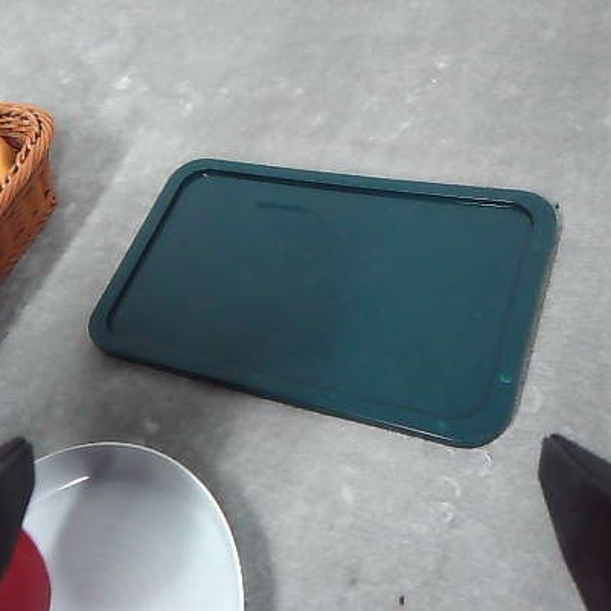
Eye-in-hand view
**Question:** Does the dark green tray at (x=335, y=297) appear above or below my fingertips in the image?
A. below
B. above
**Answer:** B

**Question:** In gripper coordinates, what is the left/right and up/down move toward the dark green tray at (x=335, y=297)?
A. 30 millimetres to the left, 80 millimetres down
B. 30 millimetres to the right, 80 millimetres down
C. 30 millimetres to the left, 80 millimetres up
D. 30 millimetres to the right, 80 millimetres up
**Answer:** B

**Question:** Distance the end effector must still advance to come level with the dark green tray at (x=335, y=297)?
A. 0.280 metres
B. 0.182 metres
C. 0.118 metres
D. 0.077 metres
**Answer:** A

